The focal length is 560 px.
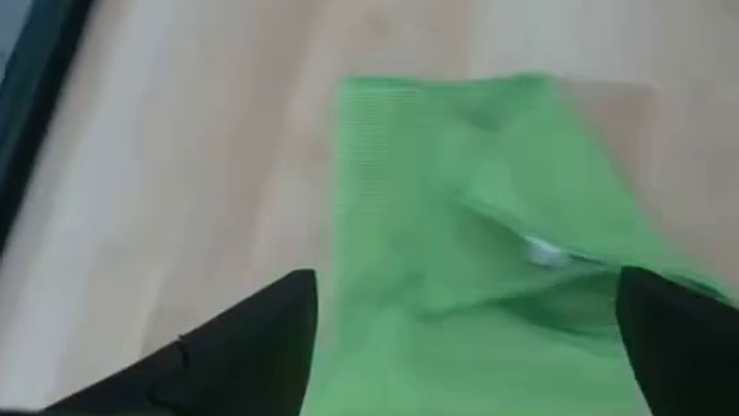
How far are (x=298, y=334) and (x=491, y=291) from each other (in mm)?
165

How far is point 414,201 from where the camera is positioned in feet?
0.898

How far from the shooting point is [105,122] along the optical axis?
1.147ft

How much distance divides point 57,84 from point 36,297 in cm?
13.3

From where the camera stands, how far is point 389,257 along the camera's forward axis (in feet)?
0.888

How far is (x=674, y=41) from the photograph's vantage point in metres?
0.255

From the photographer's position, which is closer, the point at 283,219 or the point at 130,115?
the point at 283,219

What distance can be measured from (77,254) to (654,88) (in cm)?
32.6

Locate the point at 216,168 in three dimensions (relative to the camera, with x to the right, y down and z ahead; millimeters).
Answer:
(-85, -22, 318)

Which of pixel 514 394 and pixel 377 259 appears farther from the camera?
pixel 377 259

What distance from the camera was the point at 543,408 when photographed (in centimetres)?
23.0

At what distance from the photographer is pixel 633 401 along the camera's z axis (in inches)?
8.74

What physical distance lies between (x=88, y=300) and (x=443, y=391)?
20.9 cm

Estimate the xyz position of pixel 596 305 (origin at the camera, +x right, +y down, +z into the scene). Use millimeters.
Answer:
(100, 43, 235)

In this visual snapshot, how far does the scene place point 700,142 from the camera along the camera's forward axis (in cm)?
24.2

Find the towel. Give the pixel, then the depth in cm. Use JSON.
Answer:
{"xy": [466, 298], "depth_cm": 24.8}

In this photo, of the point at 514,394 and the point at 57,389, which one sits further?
the point at 57,389

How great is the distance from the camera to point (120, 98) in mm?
350
